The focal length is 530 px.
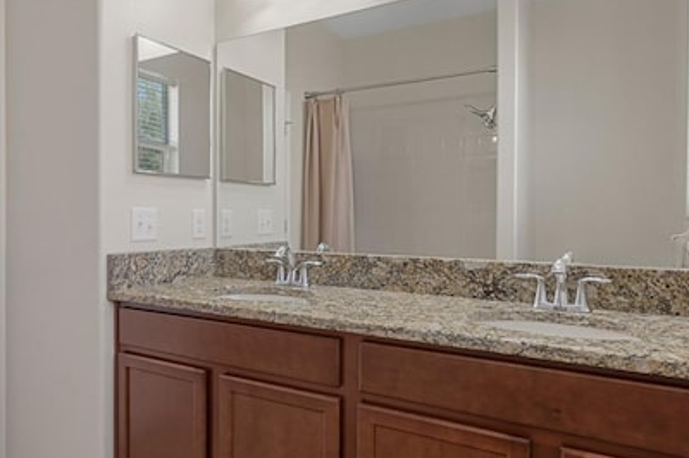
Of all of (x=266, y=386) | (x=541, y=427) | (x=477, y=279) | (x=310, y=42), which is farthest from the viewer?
(x=310, y=42)

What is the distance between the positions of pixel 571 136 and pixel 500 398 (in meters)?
0.93

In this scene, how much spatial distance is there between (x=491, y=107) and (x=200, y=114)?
3.93ft

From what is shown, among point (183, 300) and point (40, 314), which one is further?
point (40, 314)

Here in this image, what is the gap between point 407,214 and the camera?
1.99 m

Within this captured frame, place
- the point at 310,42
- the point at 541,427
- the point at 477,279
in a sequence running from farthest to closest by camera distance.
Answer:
1. the point at 310,42
2. the point at 477,279
3. the point at 541,427

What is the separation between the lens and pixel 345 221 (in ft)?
6.96

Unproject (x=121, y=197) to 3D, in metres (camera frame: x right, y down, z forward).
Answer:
(-0.82, -0.12, 1.88)

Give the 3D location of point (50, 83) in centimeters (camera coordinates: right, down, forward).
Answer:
(-112, -56, 194)

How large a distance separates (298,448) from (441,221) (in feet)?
2.98

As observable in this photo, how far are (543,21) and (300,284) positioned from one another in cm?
123

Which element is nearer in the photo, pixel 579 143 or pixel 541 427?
pixel 541 427

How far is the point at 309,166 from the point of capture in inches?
87.4

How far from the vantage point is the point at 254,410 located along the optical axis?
1548 mm

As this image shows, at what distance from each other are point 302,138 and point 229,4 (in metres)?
0.70

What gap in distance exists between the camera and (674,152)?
161cm

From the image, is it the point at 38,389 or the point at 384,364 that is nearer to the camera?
the point at 384,364

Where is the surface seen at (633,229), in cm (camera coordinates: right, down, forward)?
(85, 0, 165)

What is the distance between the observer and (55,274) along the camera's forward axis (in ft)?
6.34

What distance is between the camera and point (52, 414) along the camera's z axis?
1.96m

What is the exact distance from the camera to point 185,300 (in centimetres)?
166

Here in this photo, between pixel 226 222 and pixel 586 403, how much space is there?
1.61 m

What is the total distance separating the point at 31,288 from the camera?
2.02m
